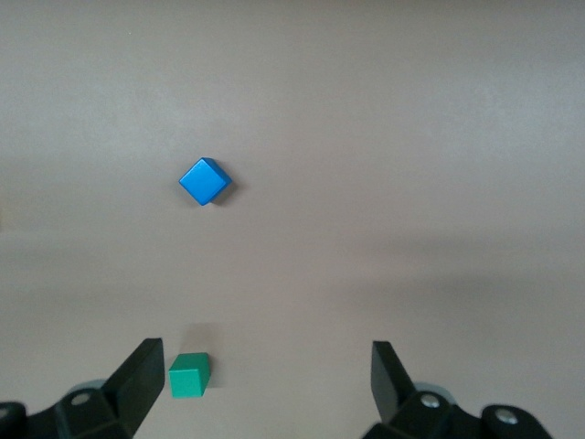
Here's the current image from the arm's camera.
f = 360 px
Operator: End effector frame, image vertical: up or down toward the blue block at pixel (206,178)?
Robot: up
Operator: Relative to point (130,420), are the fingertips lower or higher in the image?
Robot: higher
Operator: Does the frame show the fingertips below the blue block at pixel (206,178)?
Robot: yes
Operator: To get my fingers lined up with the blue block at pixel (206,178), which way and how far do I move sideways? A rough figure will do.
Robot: left by 110 millimetres
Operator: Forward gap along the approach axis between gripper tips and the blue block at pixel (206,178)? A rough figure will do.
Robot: approximately 344 millimetres
